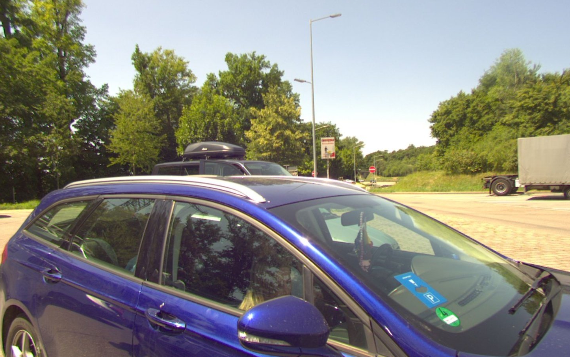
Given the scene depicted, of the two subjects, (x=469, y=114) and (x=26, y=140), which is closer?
(x=26, y=140)

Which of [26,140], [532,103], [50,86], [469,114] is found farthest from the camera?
[469,114]

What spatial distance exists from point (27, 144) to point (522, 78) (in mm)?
46838

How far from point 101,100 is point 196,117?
14.1m

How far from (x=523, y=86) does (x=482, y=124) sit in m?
7.43

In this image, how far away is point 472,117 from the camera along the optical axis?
152 feet

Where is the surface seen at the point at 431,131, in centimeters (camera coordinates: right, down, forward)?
(1880, -597, 5269)

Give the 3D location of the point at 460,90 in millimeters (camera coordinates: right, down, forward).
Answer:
(21310, -10446, 49911)

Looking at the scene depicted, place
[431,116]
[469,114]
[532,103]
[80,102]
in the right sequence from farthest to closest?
[431,116], [469,114], [532,103], [80,102]

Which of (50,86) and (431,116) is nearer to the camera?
(50,86)

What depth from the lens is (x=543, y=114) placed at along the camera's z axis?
36.8m

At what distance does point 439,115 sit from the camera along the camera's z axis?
50725 mm

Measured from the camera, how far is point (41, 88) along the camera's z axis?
30.2 m

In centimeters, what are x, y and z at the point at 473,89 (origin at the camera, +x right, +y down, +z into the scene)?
(2349, -1087, 5140)

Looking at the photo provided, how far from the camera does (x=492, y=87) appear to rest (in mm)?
50094

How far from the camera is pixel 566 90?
127 ft

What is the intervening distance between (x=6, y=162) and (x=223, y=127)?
672 inches

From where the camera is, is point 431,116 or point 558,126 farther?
point 431,116

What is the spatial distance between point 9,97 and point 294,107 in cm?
2010

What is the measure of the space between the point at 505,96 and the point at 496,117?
3442 millimetres

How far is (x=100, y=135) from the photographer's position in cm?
3561

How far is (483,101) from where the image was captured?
50508 mm

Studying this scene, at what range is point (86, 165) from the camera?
36853mm
